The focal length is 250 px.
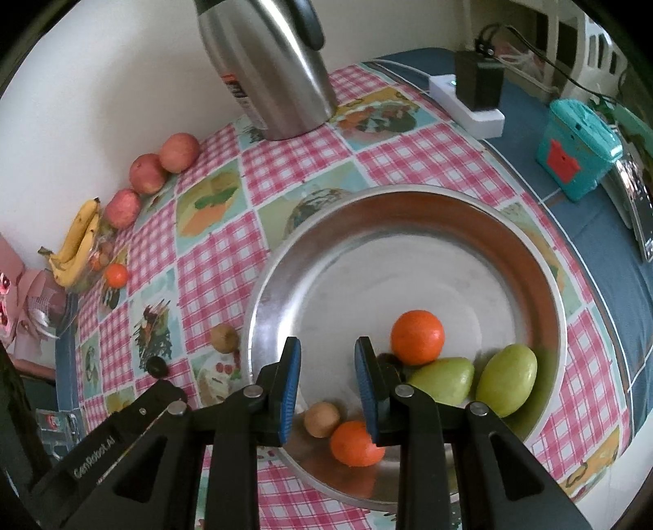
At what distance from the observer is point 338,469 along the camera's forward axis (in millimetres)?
139

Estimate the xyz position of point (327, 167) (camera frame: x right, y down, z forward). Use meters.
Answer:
(0.002, -0.121, 0.249)

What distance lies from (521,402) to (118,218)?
579 millimetres

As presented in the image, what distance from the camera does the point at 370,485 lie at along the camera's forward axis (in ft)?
0.414

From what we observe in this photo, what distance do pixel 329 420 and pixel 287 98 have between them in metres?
0.328

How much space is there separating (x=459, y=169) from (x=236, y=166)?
0.901 feet

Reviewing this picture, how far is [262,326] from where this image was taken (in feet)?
0.602

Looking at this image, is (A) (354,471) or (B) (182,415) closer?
(B) (182,415)

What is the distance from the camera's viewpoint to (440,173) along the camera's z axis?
209 mm

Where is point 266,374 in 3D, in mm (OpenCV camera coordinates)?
(-23, 37, 93)

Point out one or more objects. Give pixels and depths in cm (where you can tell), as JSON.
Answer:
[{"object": "steel bowl", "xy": [543, 261]}, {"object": "small tan fruit", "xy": [322, 418], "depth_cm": 15.2}]

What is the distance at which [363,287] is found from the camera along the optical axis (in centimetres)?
19.7

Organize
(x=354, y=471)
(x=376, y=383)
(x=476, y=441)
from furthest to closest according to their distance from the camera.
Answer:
(x=354, y=471) > (x=376, y=383) > (x=476, y=441)

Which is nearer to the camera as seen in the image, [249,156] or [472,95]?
[472,95]

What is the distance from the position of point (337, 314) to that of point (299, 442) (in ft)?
0.339

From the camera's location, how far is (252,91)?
0.725 feet

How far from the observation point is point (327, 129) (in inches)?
10.89

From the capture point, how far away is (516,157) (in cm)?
18.9
